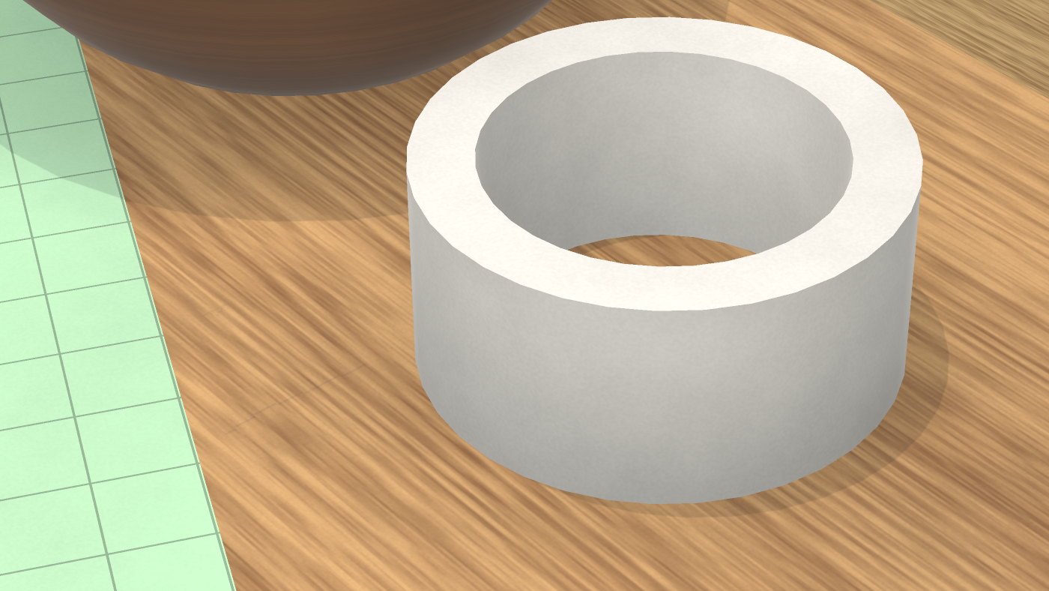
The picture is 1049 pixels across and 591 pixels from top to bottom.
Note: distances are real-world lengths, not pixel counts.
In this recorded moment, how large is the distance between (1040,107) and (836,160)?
10.2 cm

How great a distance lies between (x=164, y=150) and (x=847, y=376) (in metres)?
0.186

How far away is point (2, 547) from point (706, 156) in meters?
0.174

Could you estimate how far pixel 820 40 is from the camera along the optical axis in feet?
2.261

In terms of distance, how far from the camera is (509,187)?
598 mm

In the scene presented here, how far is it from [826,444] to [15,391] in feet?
0.551

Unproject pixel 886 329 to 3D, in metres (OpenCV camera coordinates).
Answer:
(0.072, 0.007, 0.558)

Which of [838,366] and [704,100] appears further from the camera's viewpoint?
[704,100]

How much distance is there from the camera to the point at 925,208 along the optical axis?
63.3cm

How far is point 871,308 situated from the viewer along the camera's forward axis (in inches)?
21.60

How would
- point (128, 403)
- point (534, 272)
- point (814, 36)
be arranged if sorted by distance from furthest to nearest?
point (814, 36) → point (128, 403) → point (534, 272)

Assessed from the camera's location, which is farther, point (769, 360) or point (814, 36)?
point (814, 36)

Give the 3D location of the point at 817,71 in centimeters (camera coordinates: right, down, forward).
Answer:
(6.1, -4.7, 59.0)

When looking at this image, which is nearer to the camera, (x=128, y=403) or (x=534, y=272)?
(x=534, y=272)

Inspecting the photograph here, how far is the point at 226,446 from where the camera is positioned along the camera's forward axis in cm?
57.0

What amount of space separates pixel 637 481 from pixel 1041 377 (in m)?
0.093

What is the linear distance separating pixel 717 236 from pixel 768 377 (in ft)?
0.289

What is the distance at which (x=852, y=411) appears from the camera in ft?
1.838

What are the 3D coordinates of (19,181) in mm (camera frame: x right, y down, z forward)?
(-115, -26, 645)

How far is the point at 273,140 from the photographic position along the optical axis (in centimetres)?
65.8

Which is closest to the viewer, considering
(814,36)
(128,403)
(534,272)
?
(534,272)

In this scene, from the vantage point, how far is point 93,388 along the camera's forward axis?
58.5cm

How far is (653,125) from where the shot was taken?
608 millimetres
